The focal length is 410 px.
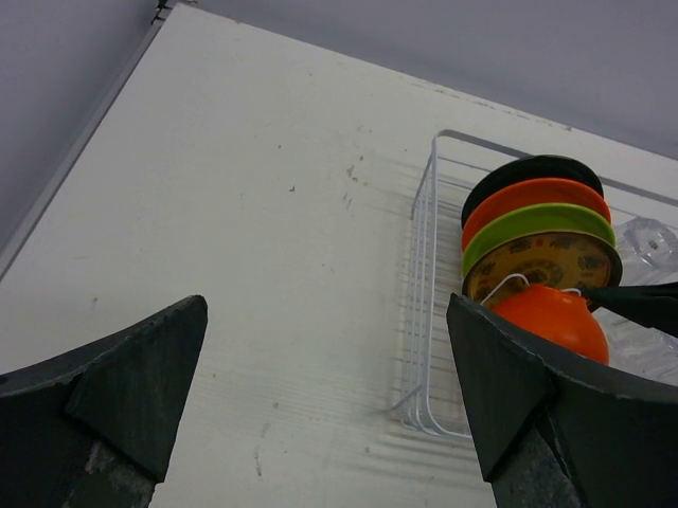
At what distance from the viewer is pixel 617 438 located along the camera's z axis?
2.59 inches

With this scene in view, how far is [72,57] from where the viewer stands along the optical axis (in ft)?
1.50

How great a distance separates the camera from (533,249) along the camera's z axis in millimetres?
397

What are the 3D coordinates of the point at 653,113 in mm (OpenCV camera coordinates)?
(514, -240, 682)

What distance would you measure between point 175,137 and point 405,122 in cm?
31.3

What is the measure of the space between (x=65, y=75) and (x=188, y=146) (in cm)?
14.6

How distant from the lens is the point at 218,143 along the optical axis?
1.638 ft

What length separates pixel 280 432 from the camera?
36.8 cm

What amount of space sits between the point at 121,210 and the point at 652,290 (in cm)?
46.8

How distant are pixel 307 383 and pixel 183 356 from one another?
27.7 cm

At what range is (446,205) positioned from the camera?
0.54 metres

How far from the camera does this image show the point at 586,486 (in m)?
0.07

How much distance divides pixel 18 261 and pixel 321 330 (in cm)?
29.3

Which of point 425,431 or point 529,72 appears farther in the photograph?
point 529,72

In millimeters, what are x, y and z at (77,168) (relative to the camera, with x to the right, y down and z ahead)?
(-288, -95, 439)

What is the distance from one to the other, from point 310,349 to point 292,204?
6.80 inches

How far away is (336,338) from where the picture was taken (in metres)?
0.42

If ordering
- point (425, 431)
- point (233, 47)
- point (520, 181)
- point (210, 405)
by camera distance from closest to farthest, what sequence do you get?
1. point (210, 405)
2. point (425, 431)
3. point (520, 181)
4. point (233, 47)

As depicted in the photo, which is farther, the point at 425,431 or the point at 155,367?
the point at 425,431

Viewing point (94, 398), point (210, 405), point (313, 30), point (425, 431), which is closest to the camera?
point (94, 398)

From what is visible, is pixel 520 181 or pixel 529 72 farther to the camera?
pixel 529 72

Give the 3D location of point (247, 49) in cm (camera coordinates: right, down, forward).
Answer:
(-14.2, -29.9, 58.9)

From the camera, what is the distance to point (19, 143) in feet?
1.33
